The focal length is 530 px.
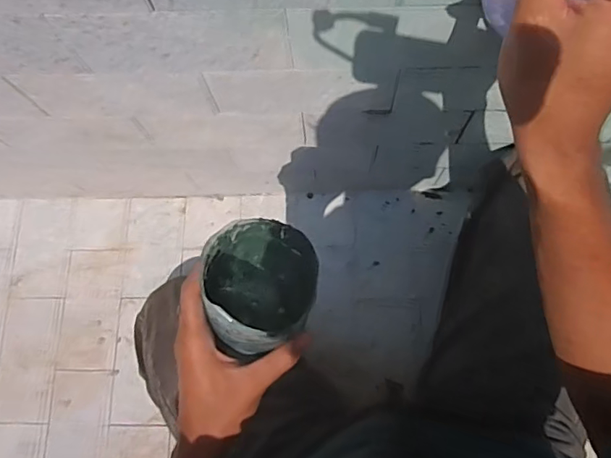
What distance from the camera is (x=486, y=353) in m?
0.584

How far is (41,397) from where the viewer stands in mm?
911

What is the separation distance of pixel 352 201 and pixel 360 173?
4.52 inches

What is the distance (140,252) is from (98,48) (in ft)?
1.723

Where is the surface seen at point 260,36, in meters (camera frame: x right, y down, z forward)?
(-0.039, -0.171, 0.458)

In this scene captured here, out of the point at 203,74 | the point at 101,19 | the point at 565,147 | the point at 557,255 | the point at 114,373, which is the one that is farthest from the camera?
the point at 114,373

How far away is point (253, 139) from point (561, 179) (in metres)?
0.479

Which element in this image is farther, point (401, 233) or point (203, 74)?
point (401, 233)

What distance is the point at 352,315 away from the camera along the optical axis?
0.887 metres

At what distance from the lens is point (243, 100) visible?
1.932 feet

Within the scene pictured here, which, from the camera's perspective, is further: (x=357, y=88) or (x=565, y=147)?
(x=357, y=88)

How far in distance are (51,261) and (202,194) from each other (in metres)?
0.296

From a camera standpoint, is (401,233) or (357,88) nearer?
(357,88)

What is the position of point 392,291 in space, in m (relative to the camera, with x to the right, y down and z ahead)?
(0.147, 0.103, 0.895)

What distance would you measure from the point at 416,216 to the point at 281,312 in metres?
0.537

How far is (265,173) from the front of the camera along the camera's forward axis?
83.3 cm

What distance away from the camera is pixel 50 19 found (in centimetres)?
43.9

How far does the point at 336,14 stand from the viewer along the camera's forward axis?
431 millimetres

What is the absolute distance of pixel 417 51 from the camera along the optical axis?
0.486 metres

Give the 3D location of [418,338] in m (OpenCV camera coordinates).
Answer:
(0.186, 0.176, 0.873)

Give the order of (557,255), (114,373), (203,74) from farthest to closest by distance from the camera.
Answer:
(114,373), (203,74), (557,255)

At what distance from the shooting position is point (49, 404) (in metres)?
0.908

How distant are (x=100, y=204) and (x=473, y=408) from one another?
71.2 centimetres
